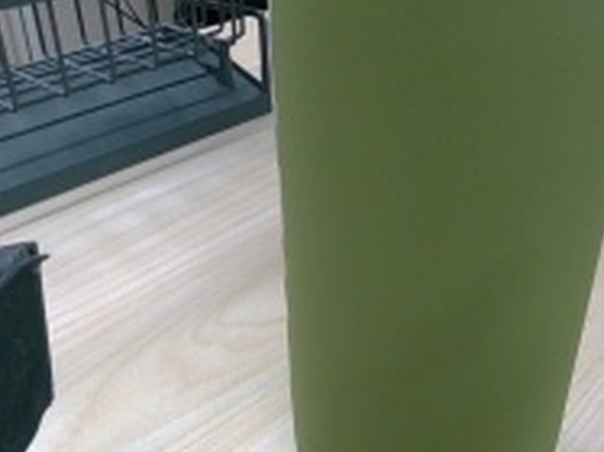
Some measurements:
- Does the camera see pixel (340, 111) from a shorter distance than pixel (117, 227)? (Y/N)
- Y
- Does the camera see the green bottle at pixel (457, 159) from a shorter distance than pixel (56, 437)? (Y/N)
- Y
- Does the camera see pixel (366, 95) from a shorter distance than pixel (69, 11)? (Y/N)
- Y
